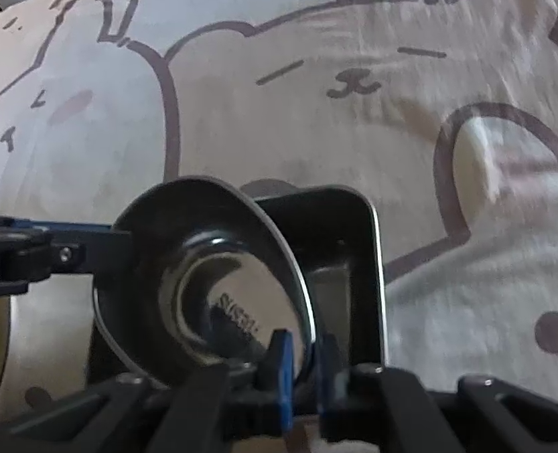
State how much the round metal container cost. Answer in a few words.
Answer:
Can't tell from the photo.
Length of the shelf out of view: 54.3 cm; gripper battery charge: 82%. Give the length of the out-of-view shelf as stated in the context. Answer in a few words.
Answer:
54.3 cm
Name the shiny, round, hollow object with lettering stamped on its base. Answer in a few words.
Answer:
A metal bowl.
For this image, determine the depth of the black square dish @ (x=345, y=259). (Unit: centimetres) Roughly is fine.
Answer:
The black square dish @ (x=345, y=259) has a depth from the camera of 22 cm.
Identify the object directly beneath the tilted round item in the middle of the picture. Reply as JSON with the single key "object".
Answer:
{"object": "rectangular dish"}
